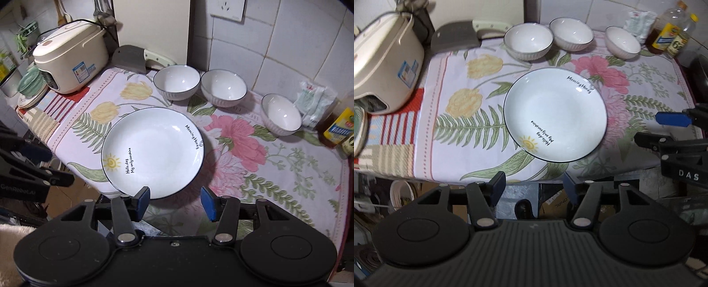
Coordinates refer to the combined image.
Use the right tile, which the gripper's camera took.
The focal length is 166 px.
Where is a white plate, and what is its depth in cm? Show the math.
Pixel: (555, 114)
Opposite edges: (514, 82), (597, 146)
Size in pixels = √((597 - 514)² + (146 - 82)²) = 105 px
Physical size ≈ 20.2 cm
Distance = focal length × physical size / size in pixels = 166 × 20.2 / 105 = 31.9 cm
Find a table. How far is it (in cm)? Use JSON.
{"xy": [553, 171], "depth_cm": 32.5}
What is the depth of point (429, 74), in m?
0.37
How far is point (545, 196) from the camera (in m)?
1.07
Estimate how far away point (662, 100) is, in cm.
37.9
